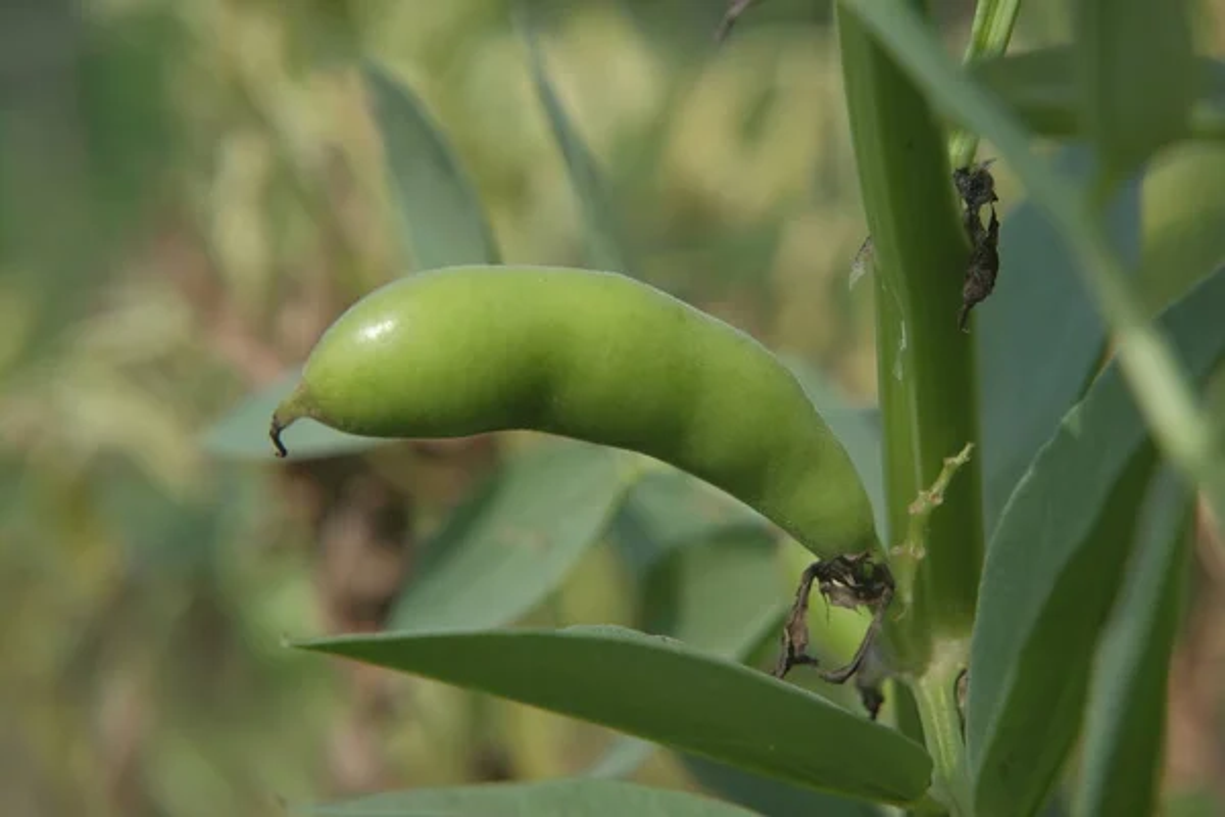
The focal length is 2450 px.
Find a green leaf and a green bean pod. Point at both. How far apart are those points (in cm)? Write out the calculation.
Green leaf: at (666, 701), depth ≈ 26.3 cm
Green bean pod: at (586, 385), depth ≈ 27.2 cm
Offset in the image plane ≈ 3.5 cm
Depth offset = 27.2 - 26.3 = 0.9 cm
Total distance = sqrt(offset in the image plane^2 + depth offset^2) = sqrt(3.5^2 + 0.9^2) = 3.6 cm
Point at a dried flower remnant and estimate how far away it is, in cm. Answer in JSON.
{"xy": [978, 235], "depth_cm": 28.1}
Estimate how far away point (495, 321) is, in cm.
27.0
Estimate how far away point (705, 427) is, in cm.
27.7
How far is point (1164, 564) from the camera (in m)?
0.288
